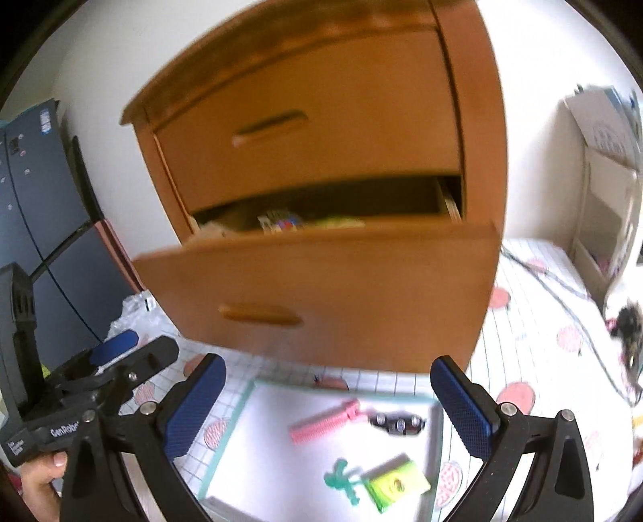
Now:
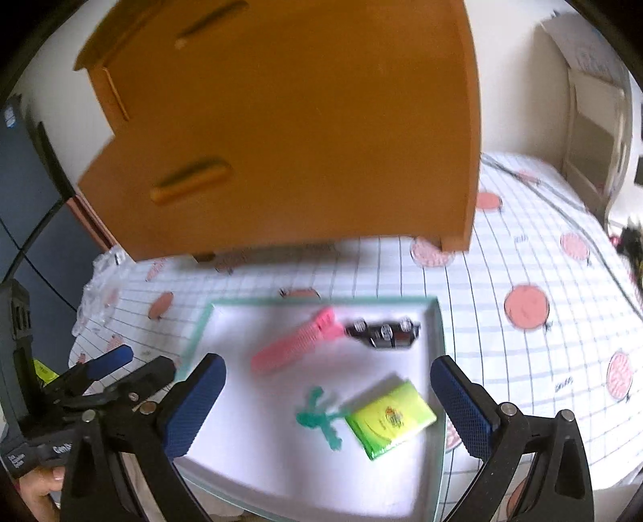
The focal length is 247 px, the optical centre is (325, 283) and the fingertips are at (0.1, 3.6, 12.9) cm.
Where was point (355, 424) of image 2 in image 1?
[371, 488]
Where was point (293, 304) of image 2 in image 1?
[326, 391]
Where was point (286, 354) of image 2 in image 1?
[319, 432]
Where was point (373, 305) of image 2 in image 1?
[392, 400]
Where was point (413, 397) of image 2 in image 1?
[415, 472]
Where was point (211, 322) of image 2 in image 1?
[252, 396]
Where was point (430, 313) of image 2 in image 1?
[435, 409]
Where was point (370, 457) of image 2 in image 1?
[380, 511]
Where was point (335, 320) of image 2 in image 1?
[360, 410]
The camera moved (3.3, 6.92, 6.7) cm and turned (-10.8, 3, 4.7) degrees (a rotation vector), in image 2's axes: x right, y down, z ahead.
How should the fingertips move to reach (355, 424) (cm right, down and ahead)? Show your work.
In image 1: (371, 488)
Lens distortion: too large to triangulate
Estimated depth ≈ 18.4 cm
Right of the camera ≈ 2.5 cm
Down from the camera ≈ 11.9 cm
From the fingertips = (right, down, depth) − fingertips = (2.5, 11.9, 18.4) − (0.1, 3.6, 12.9) = (2.4, 8.3, 5.5) cm
Between the fingers? no
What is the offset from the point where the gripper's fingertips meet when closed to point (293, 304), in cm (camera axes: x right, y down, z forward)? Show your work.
In image 1: (326, 391)
Lens distortion: too large to triangulate
Estimated depth ≈ 28.9 cm
Right of the camera = (x − centre x) × depth ÷ focal length = (293 − 325) × 28.9 ÷ 247 = -3.7 cm
Down from the camera = (y − centre y) × depth ÷ focal length = (304 − 283) × 28.9 ÷ 247 = 2.5 cm
From the fingertips = (right, down, depth) − fingertips = (-3.7, 2.5, 28.9) − (0.1, 3.6, 12.9) = (-3.8, -1.1, 16.0) cm
Between the fingers? no
